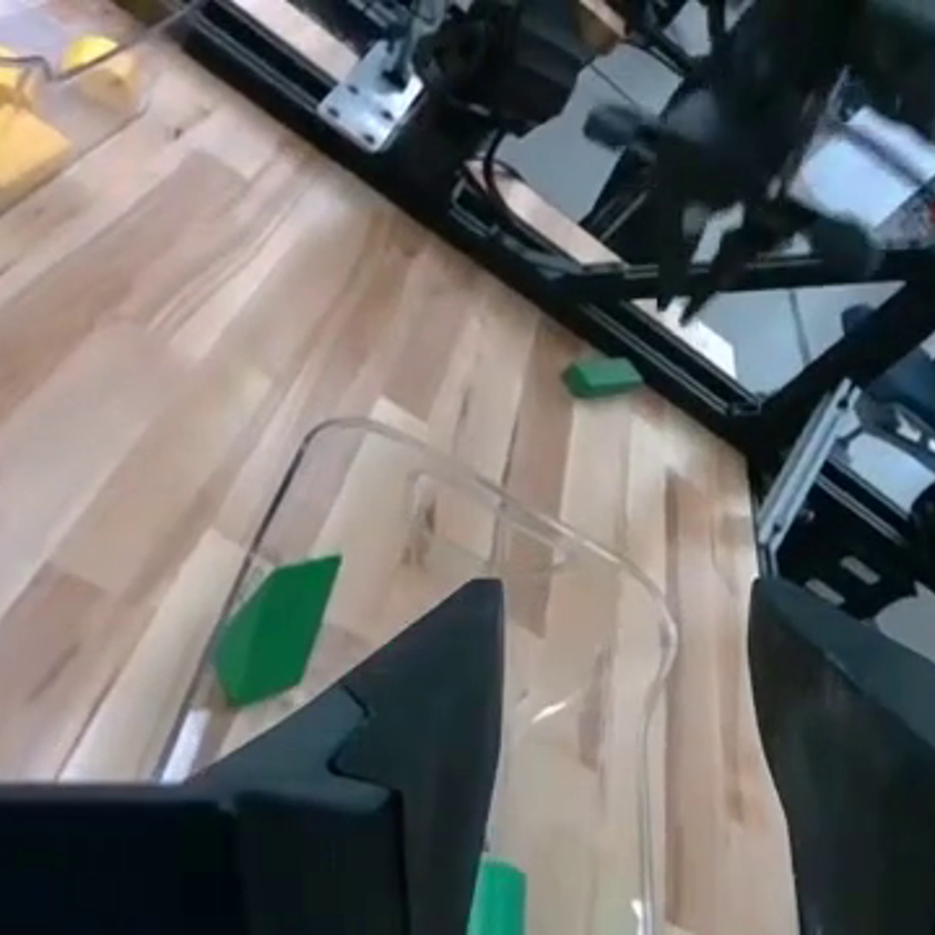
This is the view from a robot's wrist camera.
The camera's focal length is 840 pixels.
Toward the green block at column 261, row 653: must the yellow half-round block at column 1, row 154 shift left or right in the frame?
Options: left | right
right

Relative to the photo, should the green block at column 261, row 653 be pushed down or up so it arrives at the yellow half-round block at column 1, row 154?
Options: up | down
up

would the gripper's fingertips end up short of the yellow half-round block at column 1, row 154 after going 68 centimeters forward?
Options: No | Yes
No

